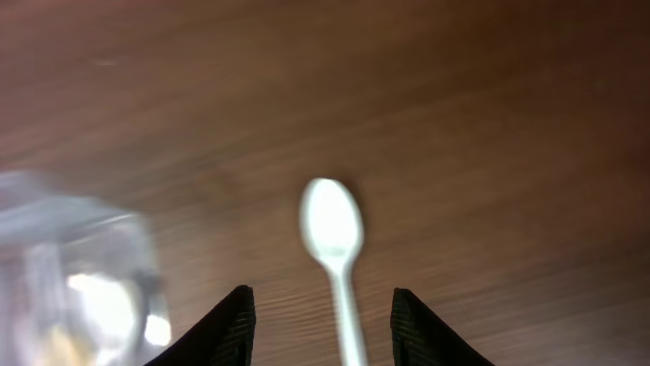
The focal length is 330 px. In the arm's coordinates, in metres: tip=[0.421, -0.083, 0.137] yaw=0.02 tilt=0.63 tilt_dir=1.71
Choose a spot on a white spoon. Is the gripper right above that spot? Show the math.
White spoon: at (330, 217)
Going straight down, the gripper lands at: (340, 269)
Error right in the image ≈ -0.007 m
Error up in the image ≈ 0.038 m
Image right, in the arm's axes = (cos(yaw), sin(yaw)) = (cos(0.02), sin(0.02)) = (1.000, 0.020)
Image up, in the arm's axes = (-sin(yaw), cos(yaw)) = (-0.020, 1.000)
Move = error right × image right + error up × image up = -0.007 × (1.000, 0.020) + 0.038 × (-0.020, 1.000) = (-0.008, 0.038) m
Goal = tip + move = (0.421, -0.083) + (-0.008, 0.038) = (0.413, -0.045) m
Length of the move = √((-0.008)² + 0.038²) = 0.039 m
Lined up (within 0.02 m)? 0.039 ≥ 0.02, so no
